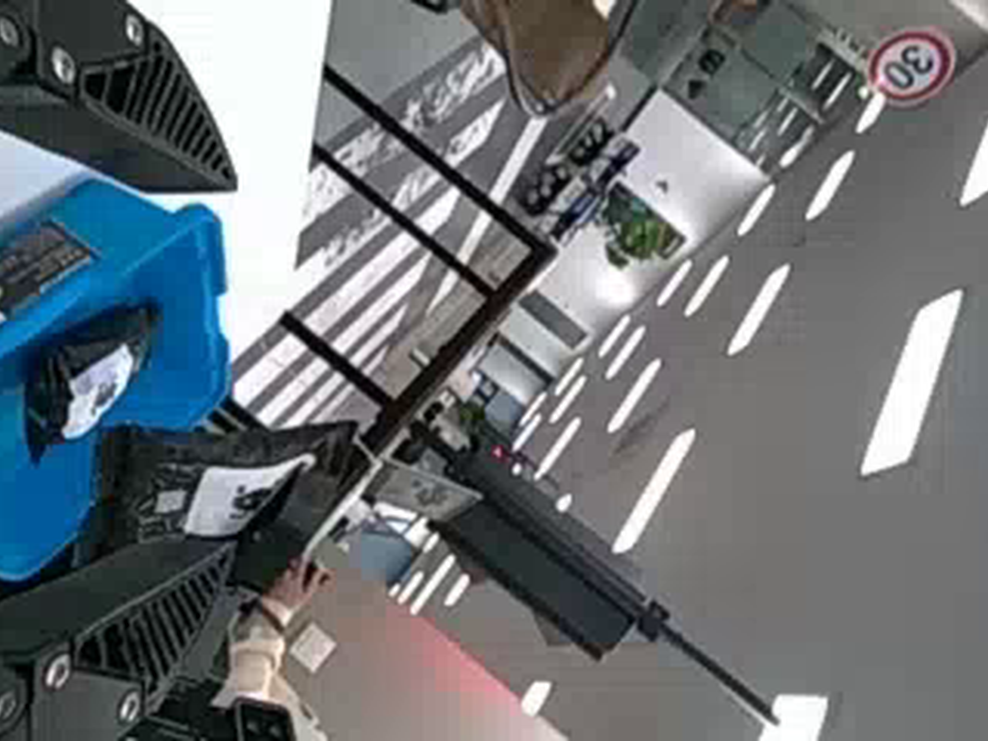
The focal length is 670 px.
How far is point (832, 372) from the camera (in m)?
4.284
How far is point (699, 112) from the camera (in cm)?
909.7
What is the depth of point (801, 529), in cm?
334.4
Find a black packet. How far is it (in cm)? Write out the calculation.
Pixel: (84, 372)
Endpoints: (27, 438), (140, 307)
Apparent size = √((140 − 27)² + (438 − 307)²) = 173 px
Real size ≈ 12.3 cm
Distance from the camera = focal length × real size / apparent size = 670 × 12.3 / 173 = 47.6 cm
